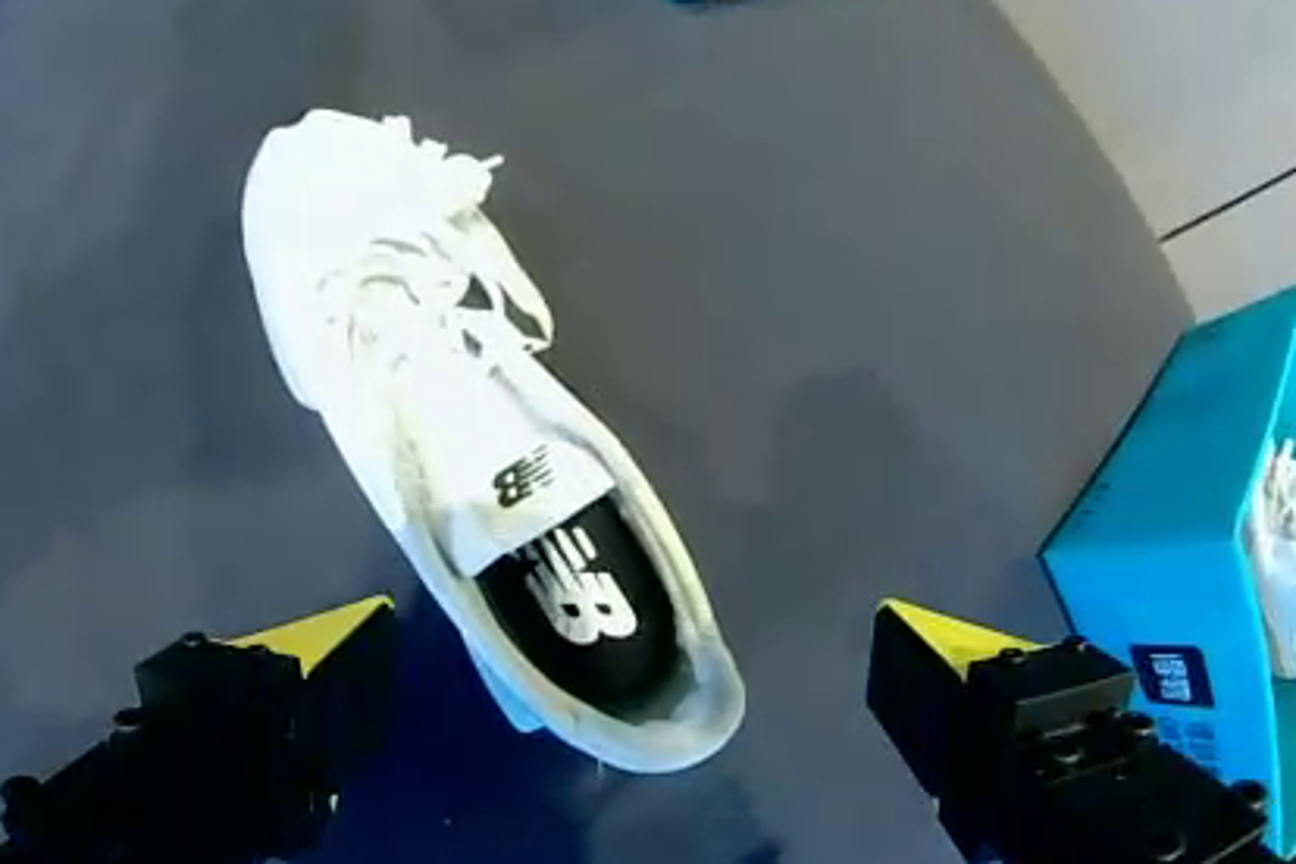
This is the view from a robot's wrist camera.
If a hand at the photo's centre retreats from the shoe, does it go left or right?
right
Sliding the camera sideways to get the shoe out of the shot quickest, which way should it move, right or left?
right
